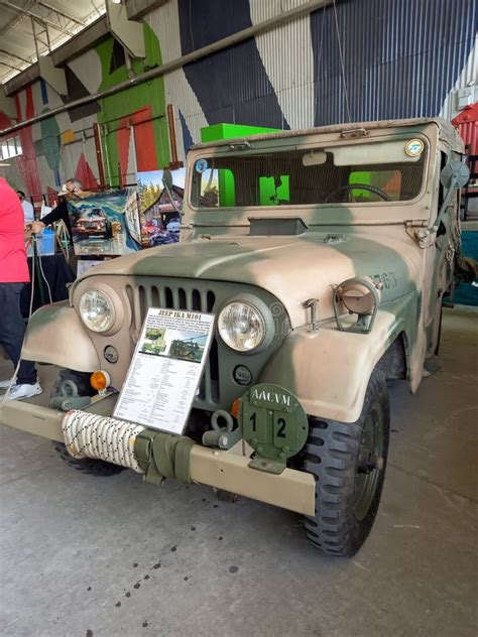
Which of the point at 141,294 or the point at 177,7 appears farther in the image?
the point at 177,7

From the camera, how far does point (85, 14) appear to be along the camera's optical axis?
13.1m

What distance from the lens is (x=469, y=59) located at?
6172 mm

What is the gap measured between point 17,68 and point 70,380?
18.8 m

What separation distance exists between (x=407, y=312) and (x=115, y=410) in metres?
1.39

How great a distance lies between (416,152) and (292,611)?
214cm

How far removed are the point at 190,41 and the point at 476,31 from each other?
20.0 ft

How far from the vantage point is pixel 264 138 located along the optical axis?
9.31ft

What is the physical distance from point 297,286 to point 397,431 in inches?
63.9

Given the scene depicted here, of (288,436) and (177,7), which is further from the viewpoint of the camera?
(177,7)

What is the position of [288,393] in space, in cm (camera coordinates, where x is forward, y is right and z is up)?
(153, 16, -24)

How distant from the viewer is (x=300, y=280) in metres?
1.81

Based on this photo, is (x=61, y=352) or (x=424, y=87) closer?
(x=61, y=352)

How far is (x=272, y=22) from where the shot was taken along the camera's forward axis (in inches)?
321

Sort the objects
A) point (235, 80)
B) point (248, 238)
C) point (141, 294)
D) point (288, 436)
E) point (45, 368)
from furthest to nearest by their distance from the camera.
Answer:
point (235, 80), point (45, 368), point (248, 238), point (141, 294), point (288, 436)

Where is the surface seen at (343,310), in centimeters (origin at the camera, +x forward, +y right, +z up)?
(193, 42, 3)

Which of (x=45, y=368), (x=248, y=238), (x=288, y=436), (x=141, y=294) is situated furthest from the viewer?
(x=45, y=368)

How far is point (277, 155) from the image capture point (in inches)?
110

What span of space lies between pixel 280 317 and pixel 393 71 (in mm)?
6692

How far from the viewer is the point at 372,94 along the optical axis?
23.8 feet

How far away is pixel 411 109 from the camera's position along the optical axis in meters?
6.86

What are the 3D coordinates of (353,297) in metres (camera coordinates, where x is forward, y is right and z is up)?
(1.78, 0.43, 0.08)

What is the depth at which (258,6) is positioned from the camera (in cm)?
848
